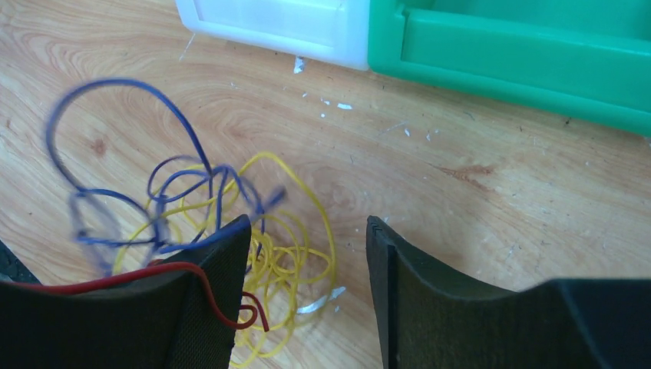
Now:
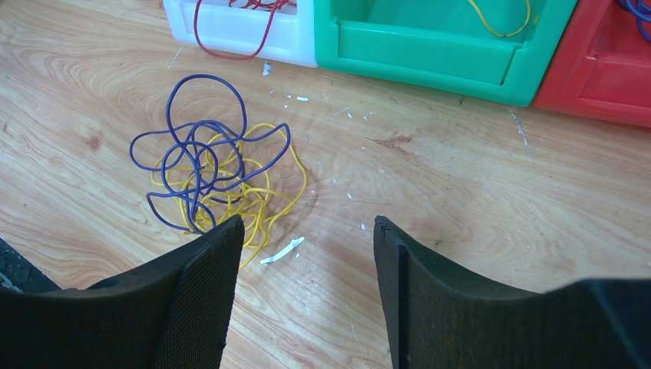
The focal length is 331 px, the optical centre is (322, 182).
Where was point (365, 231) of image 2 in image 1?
hidden
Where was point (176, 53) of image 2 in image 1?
[189, 41]
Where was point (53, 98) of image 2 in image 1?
[55, 91]
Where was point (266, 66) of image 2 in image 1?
[298, 61]
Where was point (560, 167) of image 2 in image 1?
out of view
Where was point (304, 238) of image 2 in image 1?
[345, 288]
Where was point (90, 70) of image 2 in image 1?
[94, 59]
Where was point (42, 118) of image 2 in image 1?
[45, 115]
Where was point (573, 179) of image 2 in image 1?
out of view
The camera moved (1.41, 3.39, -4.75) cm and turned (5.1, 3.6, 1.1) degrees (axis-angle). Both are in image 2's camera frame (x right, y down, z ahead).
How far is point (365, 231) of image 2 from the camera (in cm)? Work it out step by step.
Same point in image 1: hidden, so can't triangulate
Depth ≈ 20.1 cm
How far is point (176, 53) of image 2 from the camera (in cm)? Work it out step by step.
Same point in image 1: (189, 41)
Lens distortion: small
Without the rotation = (189, 41) rotated by (-5.1, -3.6, -1.1) degrees = (167, 74)
Parallax in y = 74 − 53 = 21 px
Pixels from centre = 74 − 182 = -108 px
Depth = (focal length × move down − pixels from centre × move ahead) ÷ parallax = (331 × 3.39 − (-108) × (-4.75)) ÷ 21 = (1122.09 − 513) ÷ 21 = 609.09 ÷ 21 = 29.0 cm
